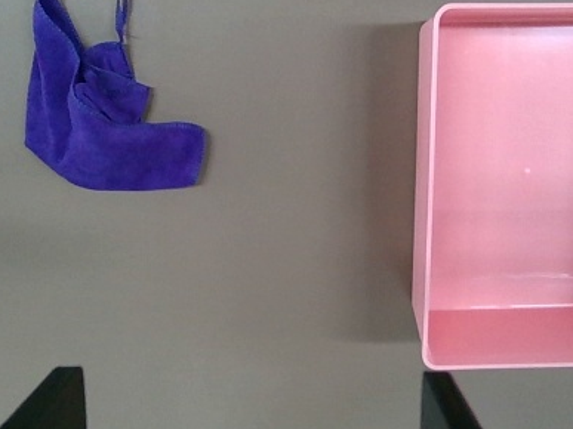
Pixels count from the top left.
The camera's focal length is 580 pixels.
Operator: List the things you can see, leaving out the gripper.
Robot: A cloth, a container and a grey surface.
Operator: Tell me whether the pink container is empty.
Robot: Yes, it's empty.
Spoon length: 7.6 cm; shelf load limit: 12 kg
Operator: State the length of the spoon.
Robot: 7.6 cm
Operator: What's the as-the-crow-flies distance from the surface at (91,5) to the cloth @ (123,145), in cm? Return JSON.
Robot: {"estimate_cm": 14}
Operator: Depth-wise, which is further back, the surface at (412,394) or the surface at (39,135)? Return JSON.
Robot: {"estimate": "surface at (412,394)"}
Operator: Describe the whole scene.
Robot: A crumpled blue-purple cloth lies on a plain grey surface at the upper left, with a thin loop running off the top edge. An empty pink rectangular container sits on the right, partly cut off by the frame. Two dark gripper fingers poke in at the bottom.
